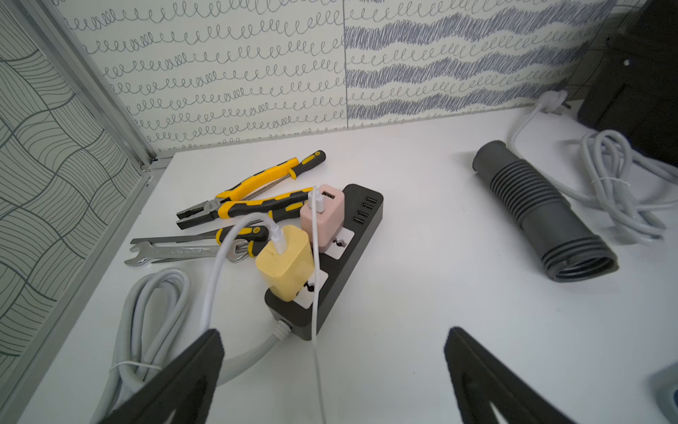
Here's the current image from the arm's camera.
Compute the distance from the fingertips to the black power strip located at x=327, y=260.
11.5 centimeters

Would moving the gripper 32 centimeters in its pointing direction leave it still before the wrench located at x=176, y=253? (Y/N)
N

lateral offset of the wrench located at x=176, y=253 from the gripper fingers?
17.4 centimeters to the left

